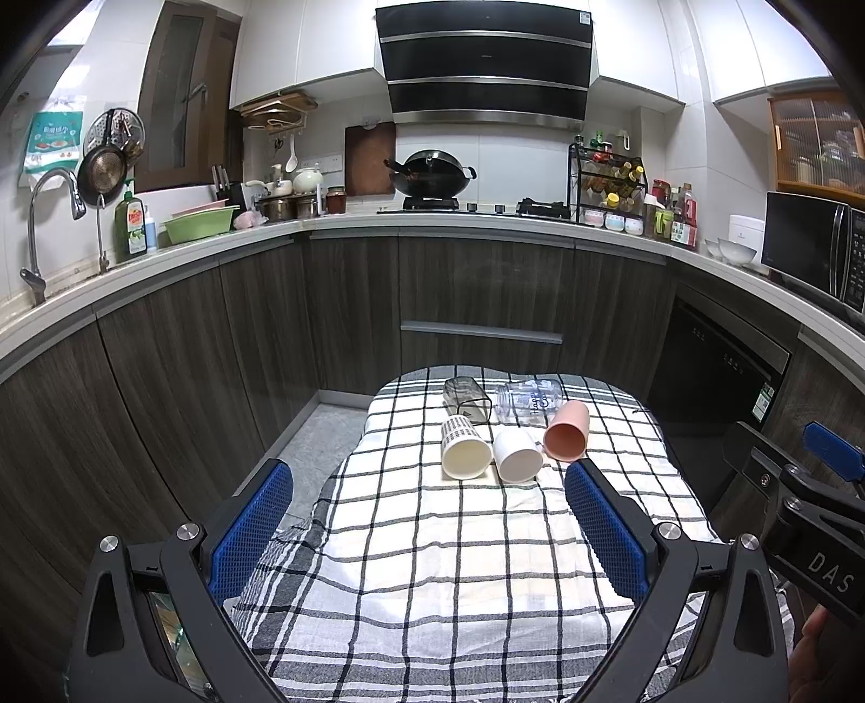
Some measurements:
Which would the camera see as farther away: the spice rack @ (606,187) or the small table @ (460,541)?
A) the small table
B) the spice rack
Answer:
B
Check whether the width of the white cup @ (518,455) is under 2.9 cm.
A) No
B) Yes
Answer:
A
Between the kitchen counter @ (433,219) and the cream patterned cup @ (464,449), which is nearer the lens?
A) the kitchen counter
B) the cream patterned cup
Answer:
B
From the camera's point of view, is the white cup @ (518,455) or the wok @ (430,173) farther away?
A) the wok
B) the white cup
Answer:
A
